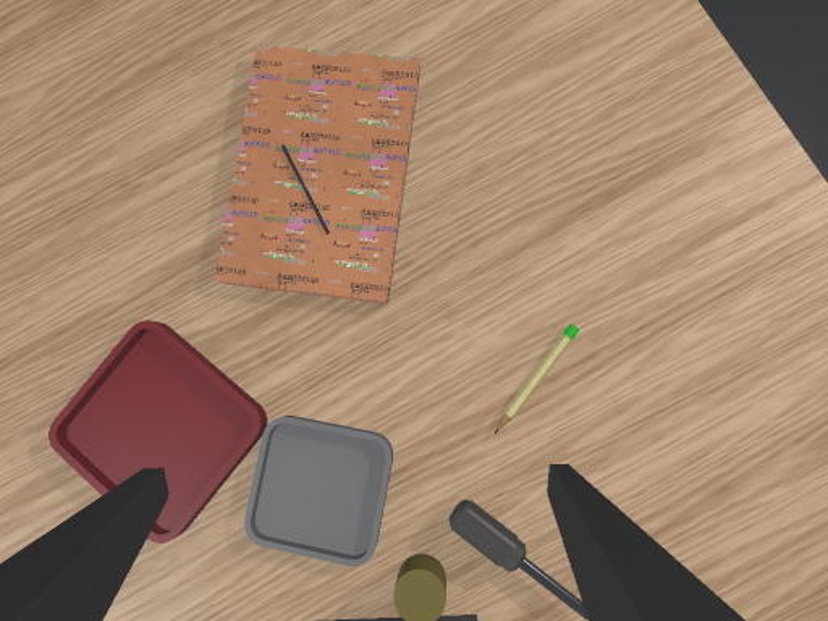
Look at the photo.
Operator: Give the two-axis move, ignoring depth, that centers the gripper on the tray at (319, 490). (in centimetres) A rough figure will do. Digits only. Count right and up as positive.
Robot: -6, -18
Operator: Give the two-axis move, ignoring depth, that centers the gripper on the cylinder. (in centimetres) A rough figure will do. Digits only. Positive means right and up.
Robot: 2, -22
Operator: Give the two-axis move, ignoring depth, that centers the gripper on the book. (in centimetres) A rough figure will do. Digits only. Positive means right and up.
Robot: -4, 5
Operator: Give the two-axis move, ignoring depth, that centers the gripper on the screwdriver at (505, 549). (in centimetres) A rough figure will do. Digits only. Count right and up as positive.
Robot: 8, -20
